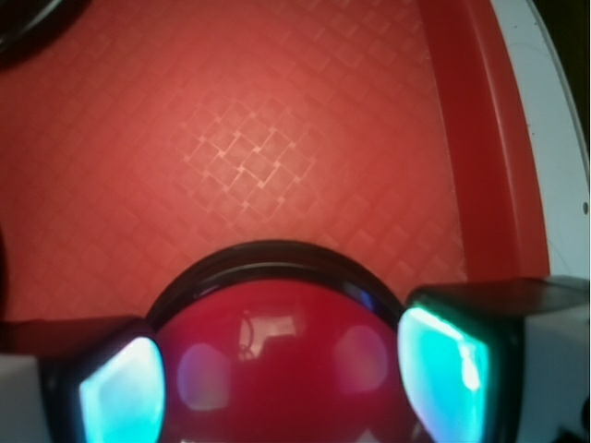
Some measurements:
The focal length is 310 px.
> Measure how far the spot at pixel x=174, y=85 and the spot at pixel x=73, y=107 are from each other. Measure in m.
That's roughly 0.037 meters.
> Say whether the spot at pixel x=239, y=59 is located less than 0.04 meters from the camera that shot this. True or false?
False
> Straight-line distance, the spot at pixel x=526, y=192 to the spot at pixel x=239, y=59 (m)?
0.100 meters
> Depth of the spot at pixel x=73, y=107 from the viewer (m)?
0.102 meters from the camera.
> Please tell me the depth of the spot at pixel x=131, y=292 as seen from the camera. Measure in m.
Roughly 0.101 meters from the viewpoint.
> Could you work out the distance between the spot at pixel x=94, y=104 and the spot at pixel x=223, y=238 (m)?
About 0.066 meters, straight-line.
